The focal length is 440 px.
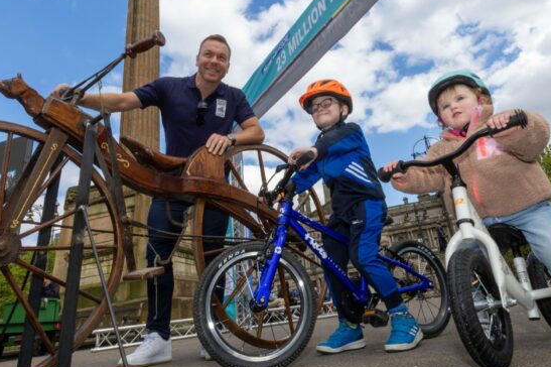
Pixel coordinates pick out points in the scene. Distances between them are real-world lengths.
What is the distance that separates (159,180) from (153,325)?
4.13 feet

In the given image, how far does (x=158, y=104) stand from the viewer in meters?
3.66

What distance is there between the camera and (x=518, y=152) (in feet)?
7.68

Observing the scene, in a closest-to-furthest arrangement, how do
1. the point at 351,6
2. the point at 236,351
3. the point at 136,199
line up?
the point at 236,351 → the point at 351,6 → the point at 136,199

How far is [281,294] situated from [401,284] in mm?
1126

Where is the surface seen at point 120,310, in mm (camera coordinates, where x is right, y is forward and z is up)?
(-3287, 9820, -2679)

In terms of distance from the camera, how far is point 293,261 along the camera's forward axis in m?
2.67

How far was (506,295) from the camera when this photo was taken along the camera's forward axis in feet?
6.75

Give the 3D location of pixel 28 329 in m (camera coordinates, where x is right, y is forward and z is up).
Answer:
(-1.32, 2.52, -0.78)

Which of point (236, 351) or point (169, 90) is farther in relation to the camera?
point (169, 90)

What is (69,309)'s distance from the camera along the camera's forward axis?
2246 mm

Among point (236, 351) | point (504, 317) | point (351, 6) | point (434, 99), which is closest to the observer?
point (504, 317)

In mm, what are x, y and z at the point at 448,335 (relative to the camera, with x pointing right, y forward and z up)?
(1324, 3316, -1151)

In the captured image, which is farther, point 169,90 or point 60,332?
point 169,90

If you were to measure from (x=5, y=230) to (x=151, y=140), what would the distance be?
10942 millimetres

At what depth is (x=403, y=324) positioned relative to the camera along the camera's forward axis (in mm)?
2799

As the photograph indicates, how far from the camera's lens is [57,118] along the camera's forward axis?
99.8 inches

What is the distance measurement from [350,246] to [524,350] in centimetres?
120

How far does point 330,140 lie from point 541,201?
4.58ft

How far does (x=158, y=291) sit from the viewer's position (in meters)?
3.51

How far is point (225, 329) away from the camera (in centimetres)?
302

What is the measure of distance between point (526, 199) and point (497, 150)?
0.32m

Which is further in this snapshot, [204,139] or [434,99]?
[204,139]
